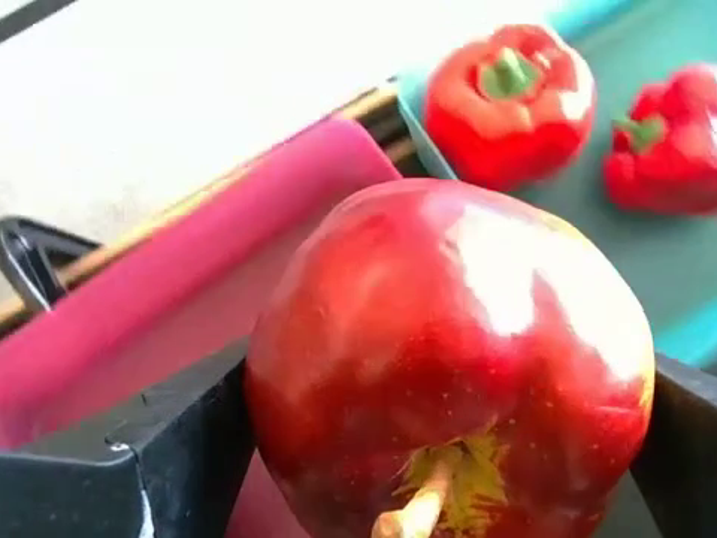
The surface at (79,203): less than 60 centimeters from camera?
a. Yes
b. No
b
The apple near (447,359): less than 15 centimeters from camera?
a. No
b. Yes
b
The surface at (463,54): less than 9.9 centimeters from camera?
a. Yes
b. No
b
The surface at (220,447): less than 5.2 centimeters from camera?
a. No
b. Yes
a
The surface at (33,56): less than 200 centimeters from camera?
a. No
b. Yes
b
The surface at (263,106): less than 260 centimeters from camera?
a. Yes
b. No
a
